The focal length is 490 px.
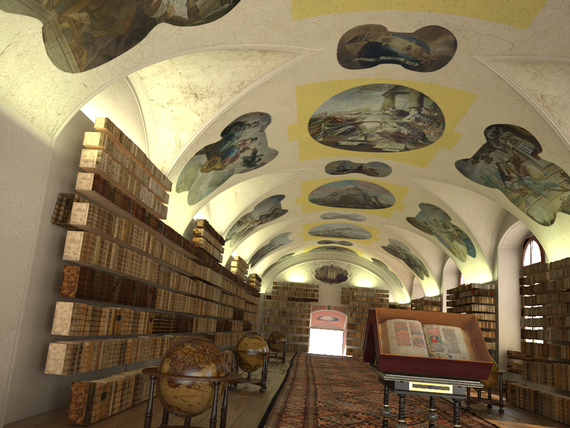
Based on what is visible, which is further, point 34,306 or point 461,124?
point 461,124

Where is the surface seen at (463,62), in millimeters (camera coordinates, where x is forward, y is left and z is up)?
(10392, -3768, 3390)

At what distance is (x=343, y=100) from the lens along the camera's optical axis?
41.6 feet

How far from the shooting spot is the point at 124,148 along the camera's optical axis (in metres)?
8.99

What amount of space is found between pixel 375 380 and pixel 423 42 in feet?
39.6

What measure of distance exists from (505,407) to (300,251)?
23.3 metres

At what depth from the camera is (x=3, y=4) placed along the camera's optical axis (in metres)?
5.65

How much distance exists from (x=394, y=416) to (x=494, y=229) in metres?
11.1

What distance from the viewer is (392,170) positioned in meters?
17.6

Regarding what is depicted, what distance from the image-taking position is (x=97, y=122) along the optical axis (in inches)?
319

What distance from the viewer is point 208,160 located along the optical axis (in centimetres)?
1342

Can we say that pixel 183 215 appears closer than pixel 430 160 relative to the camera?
Yes

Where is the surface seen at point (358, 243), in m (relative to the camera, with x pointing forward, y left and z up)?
(32.24, -4.82, -1.26)

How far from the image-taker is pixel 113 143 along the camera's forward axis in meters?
8.42

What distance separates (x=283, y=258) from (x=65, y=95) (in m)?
29.5

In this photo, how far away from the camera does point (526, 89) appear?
10.5 m

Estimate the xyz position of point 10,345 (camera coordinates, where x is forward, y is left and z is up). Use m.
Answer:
(6.81, 3.78, -1.67)

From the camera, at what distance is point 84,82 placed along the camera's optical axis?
758cm

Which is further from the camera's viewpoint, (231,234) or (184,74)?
(231,234)

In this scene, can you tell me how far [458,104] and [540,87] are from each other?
2.02m

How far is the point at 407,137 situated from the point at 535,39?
18.9 feet

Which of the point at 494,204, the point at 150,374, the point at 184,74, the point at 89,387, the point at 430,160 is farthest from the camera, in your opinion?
the point at 494,204

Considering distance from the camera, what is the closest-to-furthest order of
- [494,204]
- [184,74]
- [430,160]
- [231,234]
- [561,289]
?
1. [184,74]
2. [561,289]
3. [430,160]
4. [494,204]
5. [231,234]
